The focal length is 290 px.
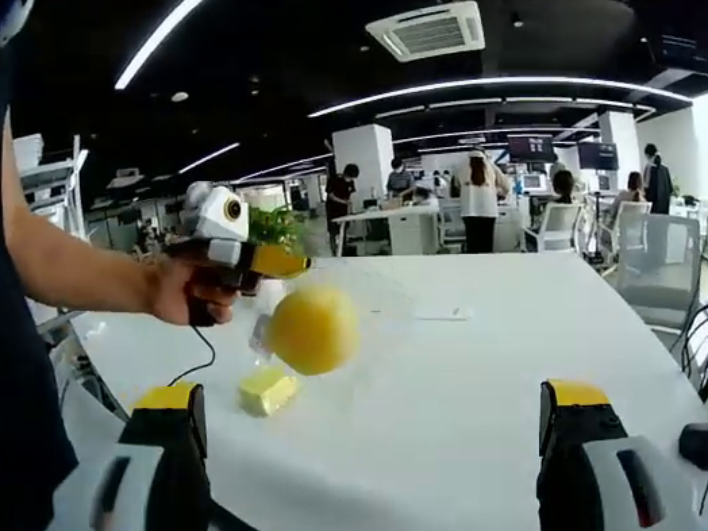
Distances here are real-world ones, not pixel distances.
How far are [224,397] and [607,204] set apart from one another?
3796 millimetres

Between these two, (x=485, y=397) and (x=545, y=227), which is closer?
(x=485, y=397)

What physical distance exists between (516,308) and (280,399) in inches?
21.88

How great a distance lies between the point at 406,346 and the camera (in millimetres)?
553

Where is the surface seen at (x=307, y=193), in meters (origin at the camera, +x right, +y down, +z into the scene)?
(-1.019, -1.544, 5.977)

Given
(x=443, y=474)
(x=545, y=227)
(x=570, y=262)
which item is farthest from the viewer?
(x=545, y=227)

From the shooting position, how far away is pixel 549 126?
15.902ft

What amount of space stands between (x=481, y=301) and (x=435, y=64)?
360.5cm

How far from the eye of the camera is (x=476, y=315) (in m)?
0.616

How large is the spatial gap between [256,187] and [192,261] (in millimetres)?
5840

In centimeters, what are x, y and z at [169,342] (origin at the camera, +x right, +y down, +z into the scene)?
(-55.0, 22.8, 69.4)

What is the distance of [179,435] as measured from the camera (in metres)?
0.067

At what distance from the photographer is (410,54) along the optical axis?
7.240ft

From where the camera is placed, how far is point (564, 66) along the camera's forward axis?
7.853ft

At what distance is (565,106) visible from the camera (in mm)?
3851

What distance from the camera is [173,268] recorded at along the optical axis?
26.7 cm

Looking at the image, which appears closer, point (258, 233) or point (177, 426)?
point (177, 426)

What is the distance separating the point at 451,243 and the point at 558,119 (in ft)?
16.250

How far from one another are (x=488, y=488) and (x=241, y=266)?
0.350 metres

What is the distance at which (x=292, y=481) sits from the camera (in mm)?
271

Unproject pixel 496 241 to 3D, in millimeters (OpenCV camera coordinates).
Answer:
(1551, -265, 2828)

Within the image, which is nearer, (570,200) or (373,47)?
(570,200)

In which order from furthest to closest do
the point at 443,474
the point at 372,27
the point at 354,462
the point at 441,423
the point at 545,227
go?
the point at 545,227
the point at 372,27
the point at 441,423
the point at 354,462
the point at 443,474
